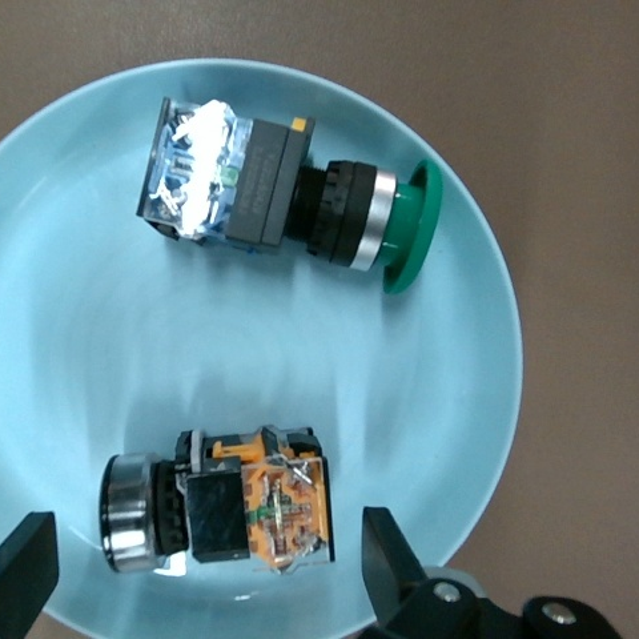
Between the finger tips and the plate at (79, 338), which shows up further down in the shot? the finger tips
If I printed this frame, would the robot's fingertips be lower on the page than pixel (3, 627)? no
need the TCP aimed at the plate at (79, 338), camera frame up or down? up
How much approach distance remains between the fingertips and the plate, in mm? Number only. 12
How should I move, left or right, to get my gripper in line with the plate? left
